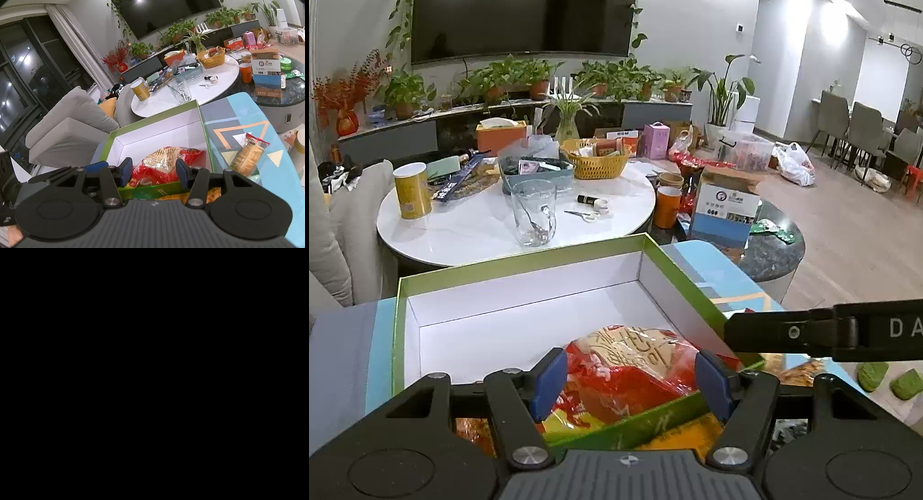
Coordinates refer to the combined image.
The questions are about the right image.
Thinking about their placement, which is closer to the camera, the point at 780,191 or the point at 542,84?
the point at 542,84

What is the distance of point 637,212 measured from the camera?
0.811m

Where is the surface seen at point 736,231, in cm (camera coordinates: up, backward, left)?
(4.5, -76.2, -27.8)

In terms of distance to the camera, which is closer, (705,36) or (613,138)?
(613,138)

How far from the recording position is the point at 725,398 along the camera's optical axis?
0.094 meters

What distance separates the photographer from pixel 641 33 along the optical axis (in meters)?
2.329

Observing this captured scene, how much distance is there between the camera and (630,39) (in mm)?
2328

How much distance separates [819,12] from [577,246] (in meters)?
4.720

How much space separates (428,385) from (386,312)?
1.109ft

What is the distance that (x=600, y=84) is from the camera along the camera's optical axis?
2.309m

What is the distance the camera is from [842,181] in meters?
3.015

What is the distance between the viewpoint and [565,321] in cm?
35.6

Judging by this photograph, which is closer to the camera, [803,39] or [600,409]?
[600,409]

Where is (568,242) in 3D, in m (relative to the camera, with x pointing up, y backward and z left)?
(0.016, -0.676, 0.095)

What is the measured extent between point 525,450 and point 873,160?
4.749 meters

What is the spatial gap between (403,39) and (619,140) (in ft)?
6.178

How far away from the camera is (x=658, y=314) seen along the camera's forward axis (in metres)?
0.375

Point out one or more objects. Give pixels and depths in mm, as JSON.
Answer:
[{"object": "green box", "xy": [520, 262], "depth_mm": 340}]
